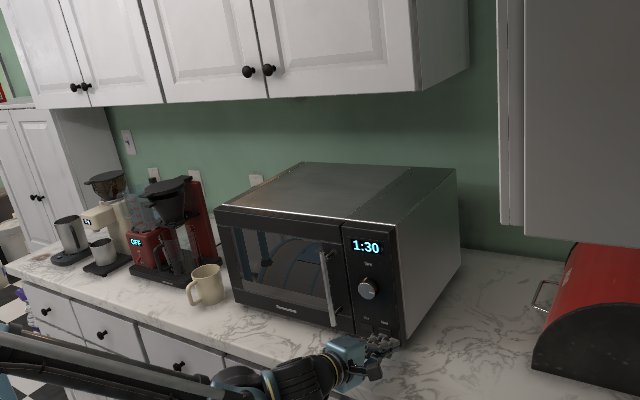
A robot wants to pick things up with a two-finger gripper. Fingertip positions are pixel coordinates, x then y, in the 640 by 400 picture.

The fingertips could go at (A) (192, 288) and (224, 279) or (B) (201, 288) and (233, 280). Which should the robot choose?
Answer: A

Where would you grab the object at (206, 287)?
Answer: [[191, 288], [224, 281]]

